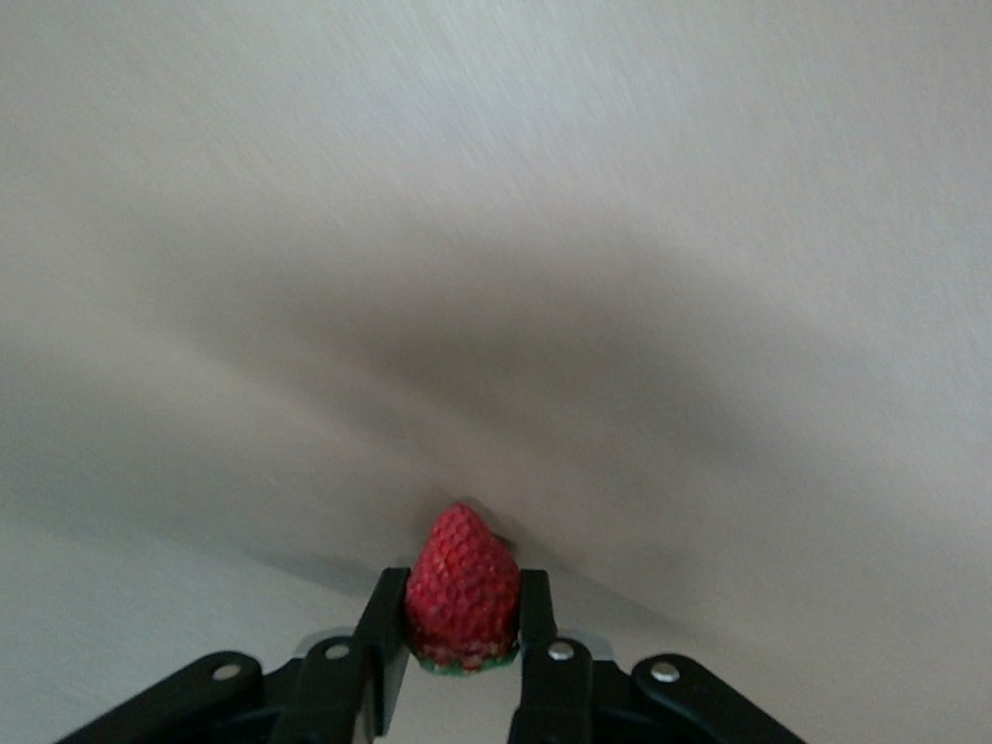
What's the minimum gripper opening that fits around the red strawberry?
1.1 in
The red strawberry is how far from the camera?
5.5 in
